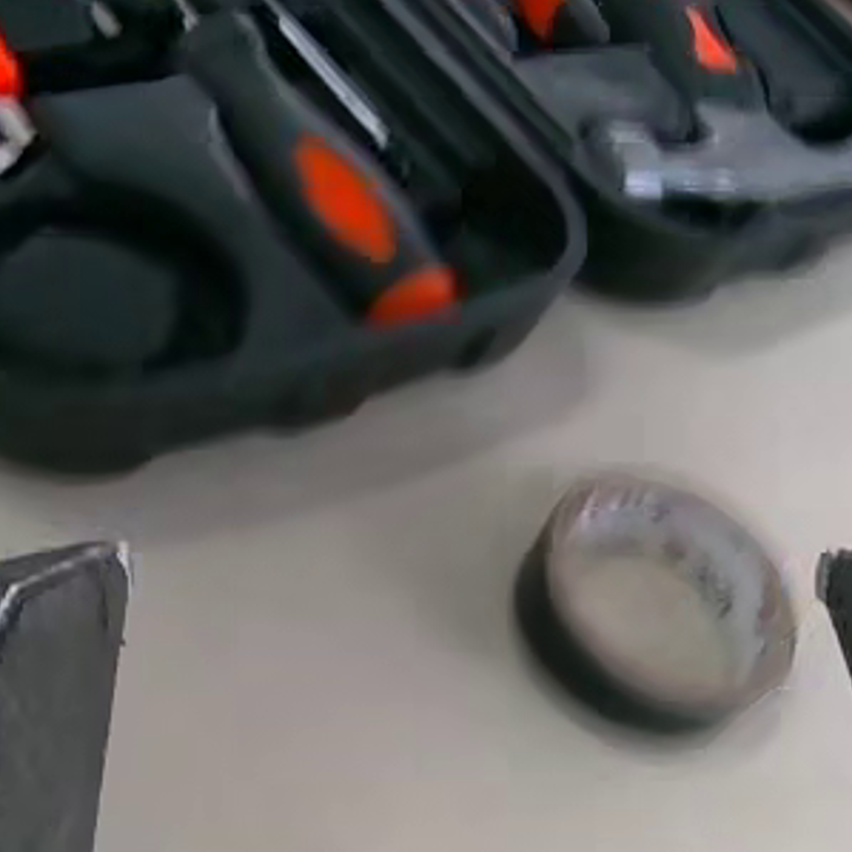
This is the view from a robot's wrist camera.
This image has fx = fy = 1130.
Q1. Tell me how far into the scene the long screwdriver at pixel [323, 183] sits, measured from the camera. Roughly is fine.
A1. 22 cm

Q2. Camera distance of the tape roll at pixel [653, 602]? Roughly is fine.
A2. 20 cm

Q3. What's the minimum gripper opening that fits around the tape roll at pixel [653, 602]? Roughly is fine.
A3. 5 cm

